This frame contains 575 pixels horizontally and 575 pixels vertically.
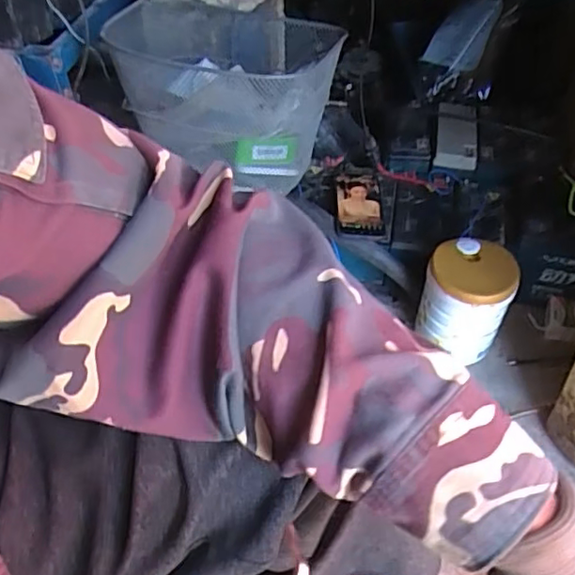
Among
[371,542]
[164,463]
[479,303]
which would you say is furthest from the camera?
[479,303]

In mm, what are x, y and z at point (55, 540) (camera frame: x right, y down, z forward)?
(-137, 149, 354)

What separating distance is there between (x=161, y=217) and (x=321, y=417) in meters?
0.122

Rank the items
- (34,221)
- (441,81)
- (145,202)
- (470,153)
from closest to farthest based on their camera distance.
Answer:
(34,221), (145,202), (470,153), (441,81)

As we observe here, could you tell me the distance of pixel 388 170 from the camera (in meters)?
1.060

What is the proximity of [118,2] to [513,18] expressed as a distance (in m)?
0.764

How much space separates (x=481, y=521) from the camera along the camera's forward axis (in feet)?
0.822

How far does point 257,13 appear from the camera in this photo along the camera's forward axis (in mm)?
927

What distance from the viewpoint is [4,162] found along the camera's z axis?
23.1cm

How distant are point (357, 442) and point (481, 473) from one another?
2.14 inches

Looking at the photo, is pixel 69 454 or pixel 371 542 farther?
pixel 371 542

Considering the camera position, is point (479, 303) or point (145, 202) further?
point (479, 303)

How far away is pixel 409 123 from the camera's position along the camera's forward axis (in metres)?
1.072

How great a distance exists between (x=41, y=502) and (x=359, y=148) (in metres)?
0.890

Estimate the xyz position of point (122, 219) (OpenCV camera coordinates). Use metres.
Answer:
(-0.078, -0.032, 0.282)

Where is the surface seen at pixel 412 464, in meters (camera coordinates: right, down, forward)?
(0.055, 0.077, 0.264)

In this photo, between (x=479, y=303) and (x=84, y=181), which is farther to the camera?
(x=479, y=303)

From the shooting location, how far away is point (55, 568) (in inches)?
14.60

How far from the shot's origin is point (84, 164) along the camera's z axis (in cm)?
26.5

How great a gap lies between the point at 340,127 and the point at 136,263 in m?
0.893

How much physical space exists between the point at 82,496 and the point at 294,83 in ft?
1.916

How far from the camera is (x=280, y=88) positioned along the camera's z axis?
2.533 ft

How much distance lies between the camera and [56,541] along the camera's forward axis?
1.165ft
